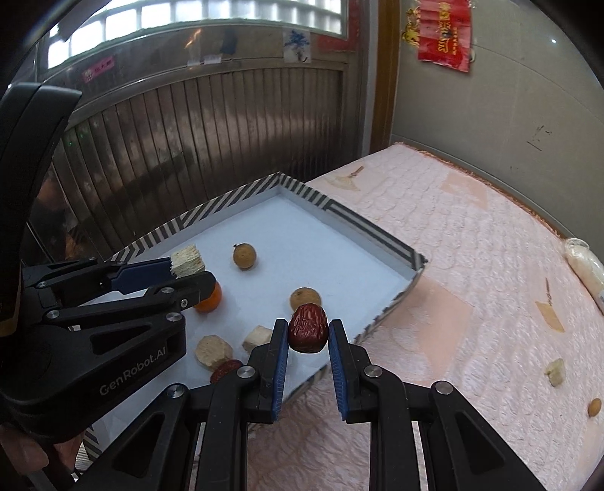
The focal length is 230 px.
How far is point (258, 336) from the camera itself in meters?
0.155

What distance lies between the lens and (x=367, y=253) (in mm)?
243

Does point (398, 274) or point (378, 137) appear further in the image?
point (378, 137)

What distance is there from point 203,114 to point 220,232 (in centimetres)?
21.4

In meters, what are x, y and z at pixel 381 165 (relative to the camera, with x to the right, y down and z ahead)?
(0.157, -0.206, 0.415)

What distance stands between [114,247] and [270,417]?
0.373m

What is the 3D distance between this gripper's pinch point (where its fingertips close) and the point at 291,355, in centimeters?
5.2

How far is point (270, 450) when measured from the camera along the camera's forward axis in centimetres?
12.2

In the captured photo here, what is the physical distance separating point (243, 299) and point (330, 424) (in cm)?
12.9

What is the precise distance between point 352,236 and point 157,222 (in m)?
0.312

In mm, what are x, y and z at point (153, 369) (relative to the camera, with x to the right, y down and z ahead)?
(-53, 36, 64)

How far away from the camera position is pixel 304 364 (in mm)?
166

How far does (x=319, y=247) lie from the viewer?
25.0 cm

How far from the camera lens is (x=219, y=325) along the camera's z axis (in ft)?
0.614

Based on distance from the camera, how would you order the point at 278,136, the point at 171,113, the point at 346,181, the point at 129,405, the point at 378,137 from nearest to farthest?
the point at 129,405, the point at 171,113, the point at 346,181, the point at 278,136, the point at 378,137

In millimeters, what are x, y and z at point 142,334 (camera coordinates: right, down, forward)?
(-57, 23, 65)

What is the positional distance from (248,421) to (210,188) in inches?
15.93

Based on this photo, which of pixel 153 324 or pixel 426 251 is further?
pixel 426 251

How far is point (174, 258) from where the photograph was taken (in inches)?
5.55

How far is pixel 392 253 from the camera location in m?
0.219

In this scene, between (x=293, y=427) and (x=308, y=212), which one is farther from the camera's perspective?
(x=308, y=212)

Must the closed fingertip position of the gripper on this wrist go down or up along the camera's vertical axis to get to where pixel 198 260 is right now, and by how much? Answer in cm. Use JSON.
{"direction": "up", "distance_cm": 4.2}

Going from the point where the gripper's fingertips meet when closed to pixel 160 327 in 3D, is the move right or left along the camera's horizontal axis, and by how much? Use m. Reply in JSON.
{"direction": "left", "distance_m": 0.054}

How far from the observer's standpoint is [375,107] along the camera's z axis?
21.58 inches

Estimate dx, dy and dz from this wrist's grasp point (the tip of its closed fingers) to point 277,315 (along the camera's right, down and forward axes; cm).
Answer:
(-2.3, 0.3, 6.6)

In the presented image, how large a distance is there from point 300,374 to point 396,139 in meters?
0.787

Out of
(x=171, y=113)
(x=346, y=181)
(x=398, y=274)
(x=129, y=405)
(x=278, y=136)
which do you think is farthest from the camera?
(x=278, y=136)
